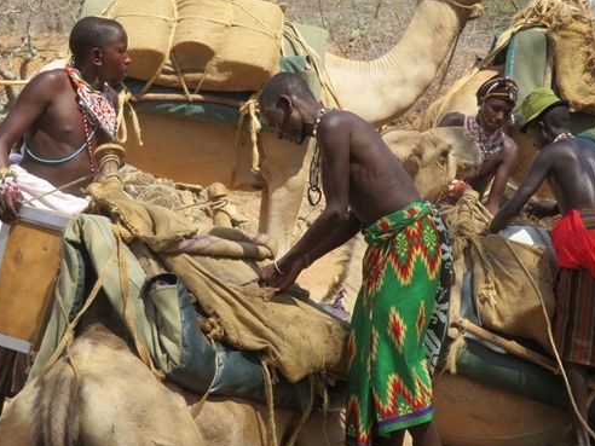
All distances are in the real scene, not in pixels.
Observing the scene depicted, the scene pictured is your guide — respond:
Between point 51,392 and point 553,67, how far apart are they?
31.0 feet

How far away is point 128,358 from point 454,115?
26.3 ft

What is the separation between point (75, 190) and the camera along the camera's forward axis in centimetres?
979

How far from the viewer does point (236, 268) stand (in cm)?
930

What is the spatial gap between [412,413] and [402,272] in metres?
0.54

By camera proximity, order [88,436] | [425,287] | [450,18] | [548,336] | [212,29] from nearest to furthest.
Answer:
[88,436]
[425,287]
[548,336]
[212,29]
[450,18]

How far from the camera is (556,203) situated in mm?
13259

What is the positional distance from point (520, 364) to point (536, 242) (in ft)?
2.83

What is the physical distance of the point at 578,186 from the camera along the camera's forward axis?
1174cm

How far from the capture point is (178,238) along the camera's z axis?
8.80m

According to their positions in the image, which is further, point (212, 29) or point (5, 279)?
point (212, 29)

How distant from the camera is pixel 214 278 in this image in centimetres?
880

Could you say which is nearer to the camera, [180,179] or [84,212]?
[84,212]

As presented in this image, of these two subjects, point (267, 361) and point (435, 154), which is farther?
point (435, 154)

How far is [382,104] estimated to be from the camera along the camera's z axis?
17222 mm

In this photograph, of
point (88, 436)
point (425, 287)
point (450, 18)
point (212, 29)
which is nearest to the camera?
point (88, 436)

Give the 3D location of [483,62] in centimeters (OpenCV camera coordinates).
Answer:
(134, -116, 1807)

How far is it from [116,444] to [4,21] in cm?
2109

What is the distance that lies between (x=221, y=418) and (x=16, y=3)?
20440mm

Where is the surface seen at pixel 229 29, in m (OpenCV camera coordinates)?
(-0.42, -1.18, 15.25)

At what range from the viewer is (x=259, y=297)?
29.5ft

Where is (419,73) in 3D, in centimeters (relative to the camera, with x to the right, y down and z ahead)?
(86, -106, 1769)

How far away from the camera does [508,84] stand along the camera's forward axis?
1546cm
